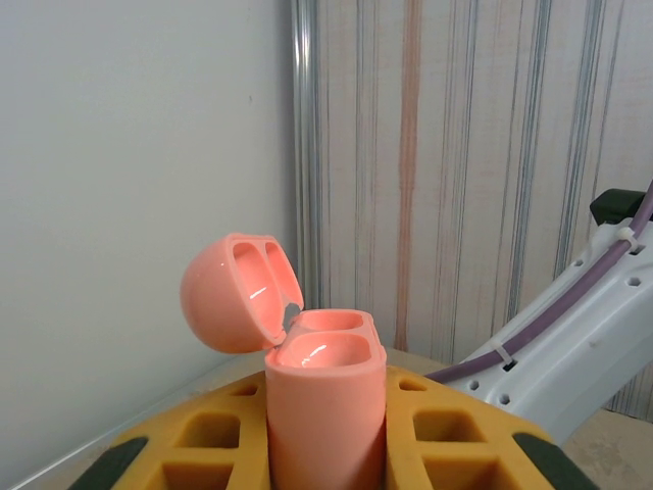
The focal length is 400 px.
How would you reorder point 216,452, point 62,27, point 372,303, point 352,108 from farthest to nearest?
point 372,303 → point 352,108 → point 62,27 → point 216,452

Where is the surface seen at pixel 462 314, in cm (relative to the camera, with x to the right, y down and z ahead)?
(29.1, 15.0, 82.3)

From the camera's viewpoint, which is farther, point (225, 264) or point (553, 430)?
point (553, 430)

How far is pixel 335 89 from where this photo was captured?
34.95 inches

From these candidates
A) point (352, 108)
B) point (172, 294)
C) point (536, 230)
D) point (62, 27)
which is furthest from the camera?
point (352, 108)

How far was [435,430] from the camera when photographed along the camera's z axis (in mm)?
71

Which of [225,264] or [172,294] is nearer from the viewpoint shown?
[225,264]

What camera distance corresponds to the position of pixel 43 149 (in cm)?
55.7

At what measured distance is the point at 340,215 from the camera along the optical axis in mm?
944

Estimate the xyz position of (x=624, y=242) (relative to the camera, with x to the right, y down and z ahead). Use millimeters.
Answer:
(172, 0, 224)

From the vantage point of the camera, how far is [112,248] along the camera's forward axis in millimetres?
662

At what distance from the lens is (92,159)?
613 mm

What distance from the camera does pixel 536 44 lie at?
2.181 ft

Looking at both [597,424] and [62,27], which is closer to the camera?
[62,27]

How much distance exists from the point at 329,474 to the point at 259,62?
3.045 ft

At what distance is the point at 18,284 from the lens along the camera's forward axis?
1.827 ft

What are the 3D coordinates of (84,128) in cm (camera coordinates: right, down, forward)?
(-36.1, -17.3, 59.7)

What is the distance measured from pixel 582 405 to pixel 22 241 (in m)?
0.664

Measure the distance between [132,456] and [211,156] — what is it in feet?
2.615

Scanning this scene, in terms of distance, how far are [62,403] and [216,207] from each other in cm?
43.3

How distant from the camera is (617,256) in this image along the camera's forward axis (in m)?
0.221

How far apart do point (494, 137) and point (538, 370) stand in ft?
2.023
